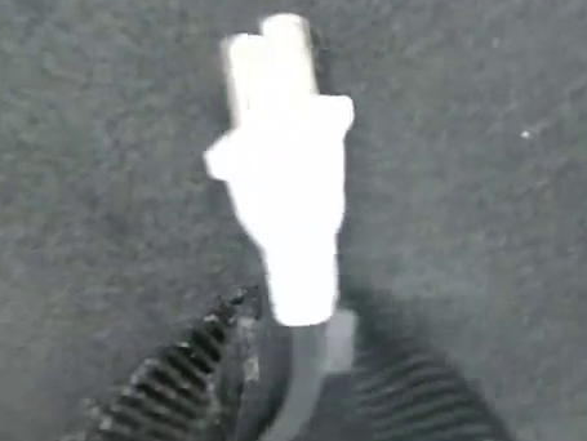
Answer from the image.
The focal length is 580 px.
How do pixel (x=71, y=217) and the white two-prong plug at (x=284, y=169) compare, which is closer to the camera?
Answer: white two-prong plug at (x=284, y=169)
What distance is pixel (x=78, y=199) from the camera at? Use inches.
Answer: 4.3
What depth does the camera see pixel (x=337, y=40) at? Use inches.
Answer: 3.9
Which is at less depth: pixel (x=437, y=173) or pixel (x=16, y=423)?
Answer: pixel (x=437, y=173)
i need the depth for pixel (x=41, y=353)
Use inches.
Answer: 4.9
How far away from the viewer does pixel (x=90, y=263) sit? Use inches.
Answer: 4.6
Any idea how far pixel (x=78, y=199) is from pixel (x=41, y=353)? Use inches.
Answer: 1.5
